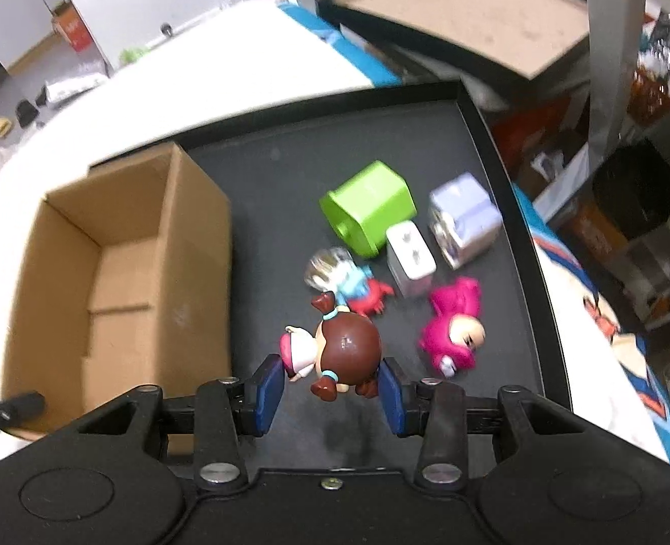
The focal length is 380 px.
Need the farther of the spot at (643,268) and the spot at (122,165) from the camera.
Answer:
The spot at (643,268).
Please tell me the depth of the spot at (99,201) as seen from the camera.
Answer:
Roughly 26.1 centimetres.
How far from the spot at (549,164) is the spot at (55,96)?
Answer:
Roughly 180.1 centimetres.
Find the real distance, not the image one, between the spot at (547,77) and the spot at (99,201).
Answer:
Roughly 47.1 centimetres.
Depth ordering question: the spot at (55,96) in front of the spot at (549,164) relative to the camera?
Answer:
No.
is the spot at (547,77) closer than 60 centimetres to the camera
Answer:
Yes.
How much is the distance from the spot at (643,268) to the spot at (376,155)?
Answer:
Roughly 80.6 centimetres.
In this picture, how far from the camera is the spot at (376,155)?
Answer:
Roughly 33.1 centimetres.
